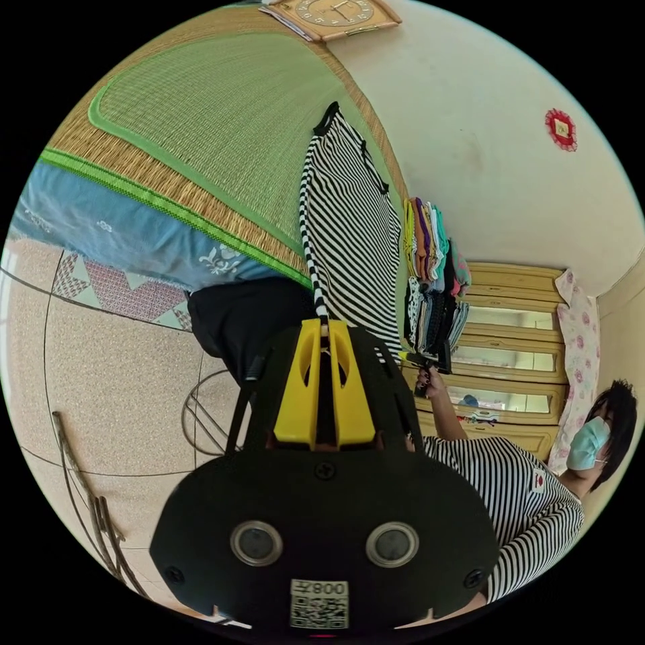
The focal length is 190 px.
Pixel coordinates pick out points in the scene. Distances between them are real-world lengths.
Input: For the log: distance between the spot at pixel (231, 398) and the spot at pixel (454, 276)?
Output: approx 1.824 m
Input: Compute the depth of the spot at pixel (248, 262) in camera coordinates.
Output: Approximately 0.262 m.
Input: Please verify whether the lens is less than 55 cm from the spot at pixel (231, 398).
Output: No
